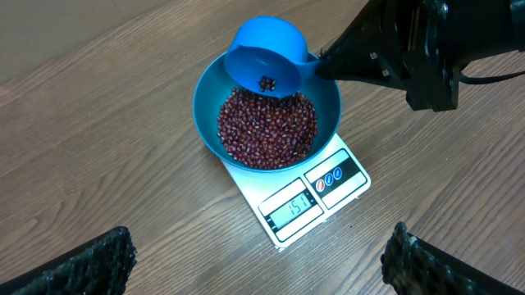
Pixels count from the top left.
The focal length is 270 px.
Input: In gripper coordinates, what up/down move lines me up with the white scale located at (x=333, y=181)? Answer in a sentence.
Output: The TCP, moving up or down in the gripper frame to center on the white scale located at (x=333, y=181), needs to go 121 mm down.
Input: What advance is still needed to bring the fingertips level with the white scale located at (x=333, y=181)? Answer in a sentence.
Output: In the gripper's forward direction, the gap from the tips to the white scale measures 225 mm.
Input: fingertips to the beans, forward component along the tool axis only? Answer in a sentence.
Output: Only counting the approach direction, the beans are forward of the fingertip plane by 239 mm.
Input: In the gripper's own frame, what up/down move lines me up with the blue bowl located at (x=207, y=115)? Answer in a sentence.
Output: For the arm to point straight at the blue bowl located at (x=207, y=115), its up/down shift in the end effector's frame is 36 mm down.
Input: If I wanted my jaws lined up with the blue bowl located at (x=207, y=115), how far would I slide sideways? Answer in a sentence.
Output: I need to move sideways to line up with the blue bowl, and the move is 69 mm left.
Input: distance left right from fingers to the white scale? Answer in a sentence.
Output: The off-center distance of the white scale from the gripper centerline is 92 mm right.
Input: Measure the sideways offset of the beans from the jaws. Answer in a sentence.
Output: The arm's lateral step to align the jaws with the beans is 4 mm right.
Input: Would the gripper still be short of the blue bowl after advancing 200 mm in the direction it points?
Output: yes
